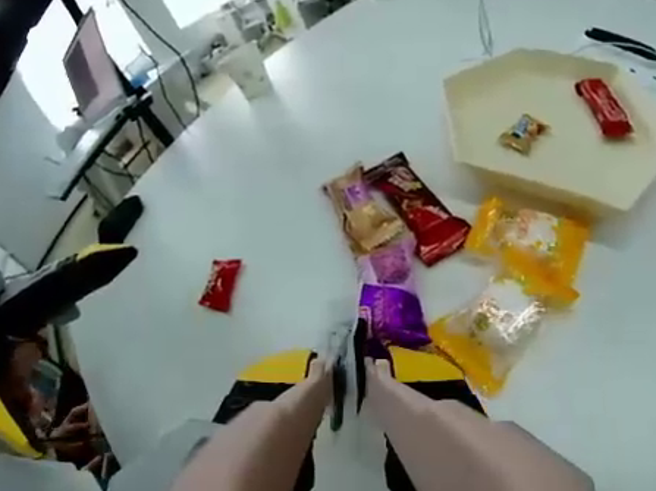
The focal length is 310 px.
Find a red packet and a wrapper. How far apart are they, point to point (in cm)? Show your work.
Red packet: pixel (439, 232), depth ≈ 18.9 cm
Wrapper: pixel (391, 305), depth ≈ 16.0 cm
Gap in the image plane ≈ 5.0 cm
Depth gap = 18.9 − 16.0 = 2.9 cm
Total distance = √(gap in the image plane² + depth gap²) = √(5.0² + 2.9²) = 5.8 cm
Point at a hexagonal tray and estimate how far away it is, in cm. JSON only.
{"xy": [576, 169], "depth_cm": 18.5}
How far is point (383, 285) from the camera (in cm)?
17.0
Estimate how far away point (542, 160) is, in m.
0.201
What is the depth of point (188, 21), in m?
3.646
